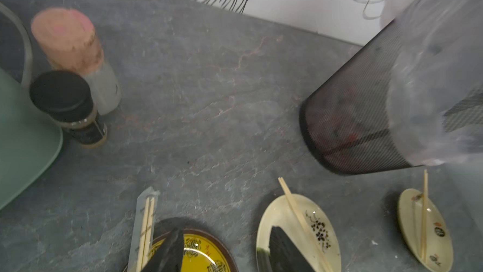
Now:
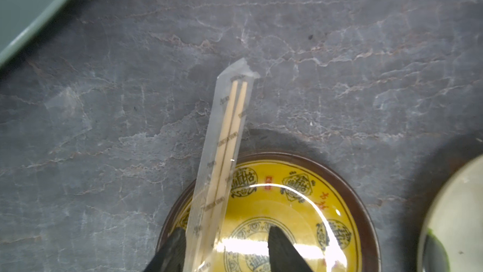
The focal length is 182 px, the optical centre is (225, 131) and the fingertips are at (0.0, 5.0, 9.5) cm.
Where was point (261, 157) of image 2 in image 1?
[168, 235]
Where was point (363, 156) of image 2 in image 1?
[225, 217]
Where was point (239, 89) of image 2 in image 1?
[150, 202]
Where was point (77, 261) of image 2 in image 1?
out of view
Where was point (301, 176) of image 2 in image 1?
[192, 240]
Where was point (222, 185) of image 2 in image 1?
[145, 259]
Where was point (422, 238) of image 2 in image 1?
[256, 255]
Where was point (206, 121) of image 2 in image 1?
[132, 223]
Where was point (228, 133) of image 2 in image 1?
[146, 227]
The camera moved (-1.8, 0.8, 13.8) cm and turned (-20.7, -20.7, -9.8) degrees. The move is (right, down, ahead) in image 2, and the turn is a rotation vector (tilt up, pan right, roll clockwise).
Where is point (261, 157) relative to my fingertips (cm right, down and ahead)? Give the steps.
Same point in image 1: (168, 235)
Lens distortion: small
Corrected for the turn = (168, 235) rotated by (20.7, 20.7, 9.8) degrees = (229, 153)
Disparity in x = 229 - 261 = -32 px
Pixels from centre = 229 - 225 = 4 px
Depth = (focal length × move right - pixels from centre × move ahead) / disparity = (182 × (-1.8) - 4 × 13.8) / (-32) = (-327.6 - 55.2) / (-32) = -382.8 / (-32) = 12.0 cm
Right of the camera = (x - centre x) × depth / focal length = (261 - 225) × 12.0 / 182 = 2.4 cm
Down from the camera = (y - centre y) × depth / focal length = (157 - 131) × 12.0 / 182 = 1.7 cm
Offset = (right, down, depth) - fingertips = (2.4, 1.7, 12.0) - (0.0, 5.0, 9.5) = (2.4, -3.3, 2.5) cm
Would the fingertips close on that exact spot? no
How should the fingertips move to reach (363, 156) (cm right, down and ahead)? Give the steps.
Same point in image 1: (225, 217)
Lens distortion: small
Corrected for the turn = (225, 217) rotated by (20.7, 20.7, 9.8) degrees = (282, 152)
Disparity in x = 282 - 363 = -81 px
Pixels from centre = 282 - 225 = 57 px
Depth = (focal length × move right - pixels from centre × move ahead) / disparity = (182 × (-1.8) - 57 × 13.8) / (-81) = (-327.6 - 786.6) / (-81) = -1114.2 / (-81) = 13.8 cm
Right of the camera = (x - centre x) × depth / focal length = (363 - 225) × 13.8 / 182 = 10.5 cm
Down from the camera = (y - centre y) × depth / focal length = (156 - 131) × 13.8 / 182 = 1.9 cm
Offset = (right, down, depth) - fingertips = (10.5, 1.9, 13.8) - (0.0, 5.0, 9.5) = (10.5, -3.1, 4.3) cm
Would the fingertips close on that exact spot? no
